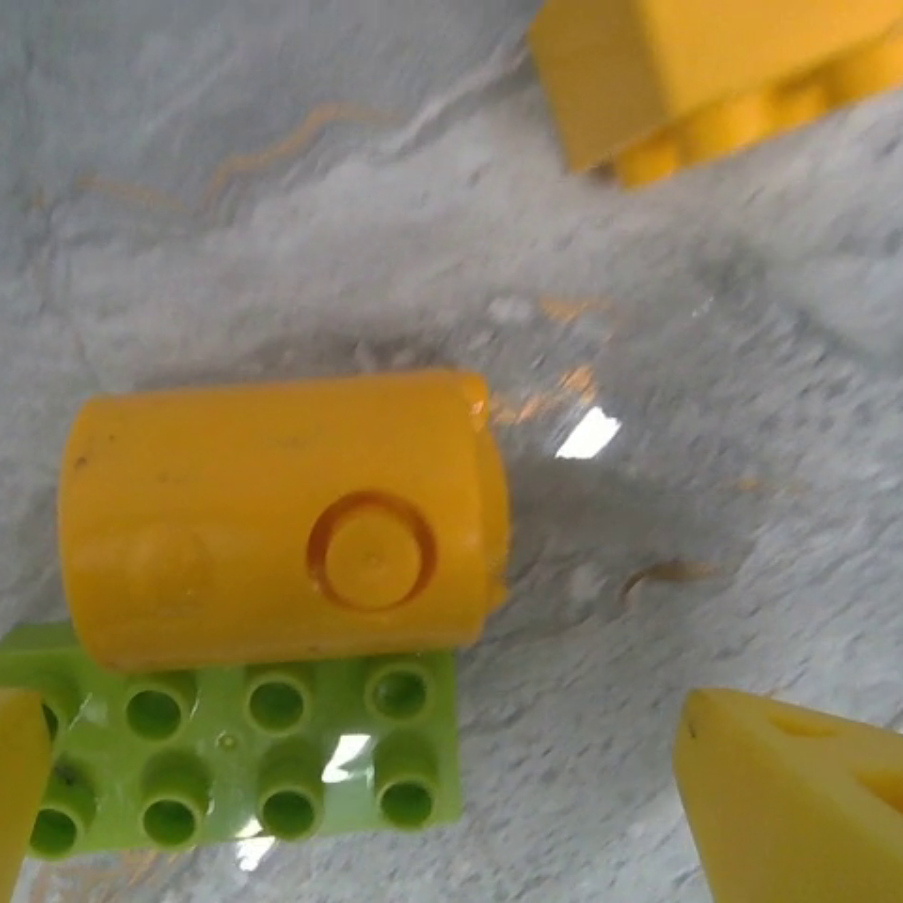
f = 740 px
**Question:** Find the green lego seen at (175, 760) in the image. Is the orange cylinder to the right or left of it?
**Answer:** right

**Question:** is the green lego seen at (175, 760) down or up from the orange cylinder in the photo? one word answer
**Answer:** down

